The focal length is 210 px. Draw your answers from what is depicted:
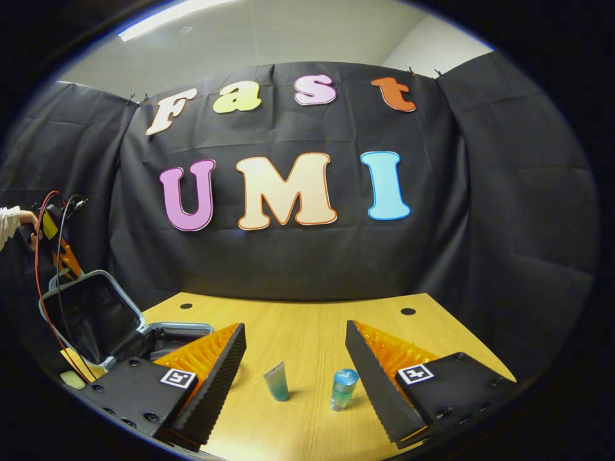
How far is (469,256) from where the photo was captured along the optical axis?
0.780 m

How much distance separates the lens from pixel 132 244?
817 millimetres

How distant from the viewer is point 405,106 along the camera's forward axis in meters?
0.815

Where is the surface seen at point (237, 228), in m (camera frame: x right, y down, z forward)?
(-0.275, -0.011, 0.786)

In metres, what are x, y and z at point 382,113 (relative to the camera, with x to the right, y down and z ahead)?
(0.375, -0.645, 0.807)

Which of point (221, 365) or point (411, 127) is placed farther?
point (411, 127)

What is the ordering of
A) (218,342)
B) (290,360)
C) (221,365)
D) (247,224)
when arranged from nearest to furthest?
(221,365)
(218,342)
(290,360)
(247,224)

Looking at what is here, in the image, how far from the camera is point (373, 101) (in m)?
0.812

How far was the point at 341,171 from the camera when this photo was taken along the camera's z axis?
79.7 cm

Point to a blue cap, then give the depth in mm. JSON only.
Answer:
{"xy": [343, 388], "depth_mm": 213}

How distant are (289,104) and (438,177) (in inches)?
31.12

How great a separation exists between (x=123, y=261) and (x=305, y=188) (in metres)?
1.091

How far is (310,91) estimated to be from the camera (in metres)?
0.842

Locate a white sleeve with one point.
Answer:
(2, 227)

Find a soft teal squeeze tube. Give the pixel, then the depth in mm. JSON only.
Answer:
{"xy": [276, 380], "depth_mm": 272}

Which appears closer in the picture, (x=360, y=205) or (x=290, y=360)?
(x=290, y=360)

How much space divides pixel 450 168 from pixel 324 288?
870mm

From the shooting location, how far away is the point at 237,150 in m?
0.803

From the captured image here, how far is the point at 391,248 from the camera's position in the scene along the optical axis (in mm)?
773

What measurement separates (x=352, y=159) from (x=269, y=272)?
623mm
